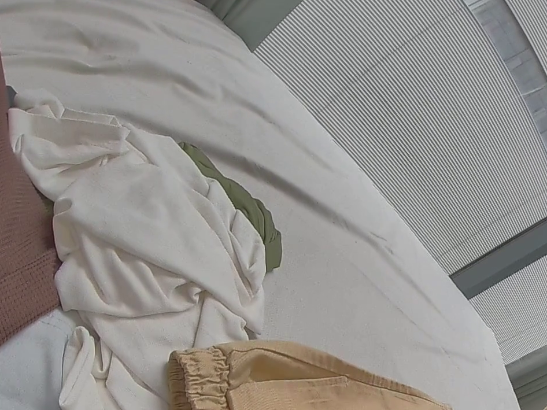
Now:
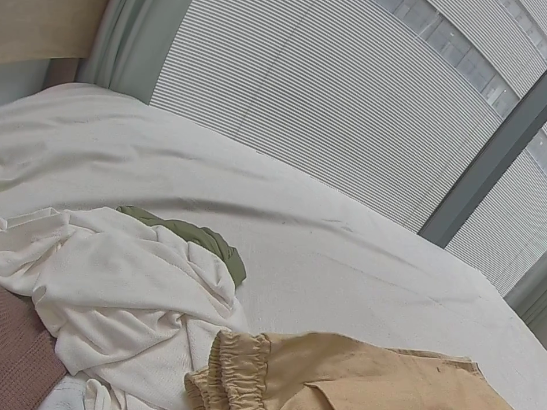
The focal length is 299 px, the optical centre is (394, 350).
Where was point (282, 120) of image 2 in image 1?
[367, 121]
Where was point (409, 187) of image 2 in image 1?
[458, 230]
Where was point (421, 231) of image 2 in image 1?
[454, 275]
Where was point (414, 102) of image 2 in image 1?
[494, 155]
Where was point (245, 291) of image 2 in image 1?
[272, 281]
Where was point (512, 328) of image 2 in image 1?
[503, 400]
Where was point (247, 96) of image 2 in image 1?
[345, 84]
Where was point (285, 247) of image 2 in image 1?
[325, 248]
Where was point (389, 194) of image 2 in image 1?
[437, 230]
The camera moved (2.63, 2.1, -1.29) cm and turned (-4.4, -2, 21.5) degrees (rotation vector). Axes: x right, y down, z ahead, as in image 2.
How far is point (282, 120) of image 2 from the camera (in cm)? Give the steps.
Same point in image 1: (367, 121)
Lens distortion: too large to triangulate
Depth ≈ 88.2 cm
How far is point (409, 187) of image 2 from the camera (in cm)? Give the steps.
Same point in image 1: (458, 230)
Lens distortion: too large to triangulate
Depth ≈ 128.8 cm
